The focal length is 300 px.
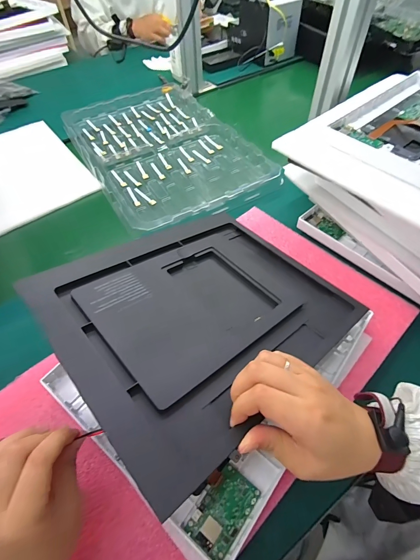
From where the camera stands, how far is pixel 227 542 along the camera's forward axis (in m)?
0.257

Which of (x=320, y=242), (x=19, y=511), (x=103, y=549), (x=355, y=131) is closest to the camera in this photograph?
(x=19, y=511)

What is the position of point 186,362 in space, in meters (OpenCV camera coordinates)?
(-0.021, 0.073, 0.266)

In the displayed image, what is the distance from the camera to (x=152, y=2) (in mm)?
1117

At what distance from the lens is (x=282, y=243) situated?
473 millimetres

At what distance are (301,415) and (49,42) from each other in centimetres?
126.0

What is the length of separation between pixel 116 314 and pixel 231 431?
146 mm

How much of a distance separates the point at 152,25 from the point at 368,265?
3.491 ft

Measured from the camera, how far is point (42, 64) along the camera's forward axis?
0.994 meters

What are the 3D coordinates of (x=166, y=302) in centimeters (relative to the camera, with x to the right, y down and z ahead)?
(-4.5, 2.4, 30.9)

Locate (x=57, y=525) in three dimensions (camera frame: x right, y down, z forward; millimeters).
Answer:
(-111, 180, 219)

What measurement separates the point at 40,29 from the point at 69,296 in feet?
3.479

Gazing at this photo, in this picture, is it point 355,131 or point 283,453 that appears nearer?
point 283,453

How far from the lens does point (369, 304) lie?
41.0 centimetres

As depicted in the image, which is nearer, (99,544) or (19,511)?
(19,511)

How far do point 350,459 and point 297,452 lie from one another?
0.036m

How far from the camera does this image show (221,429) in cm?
23.2

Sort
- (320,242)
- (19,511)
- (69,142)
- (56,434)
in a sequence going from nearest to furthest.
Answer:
1. (19,511)
2. (56,434)
3. (320,242)
4. (69,142)

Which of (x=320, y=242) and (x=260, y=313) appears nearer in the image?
(x=260, y=313)

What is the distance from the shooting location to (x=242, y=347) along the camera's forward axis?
11.50 inches

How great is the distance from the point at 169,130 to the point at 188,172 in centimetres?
16.6

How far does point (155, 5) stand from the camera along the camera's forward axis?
1132mm

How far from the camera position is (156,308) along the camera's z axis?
0.987ft
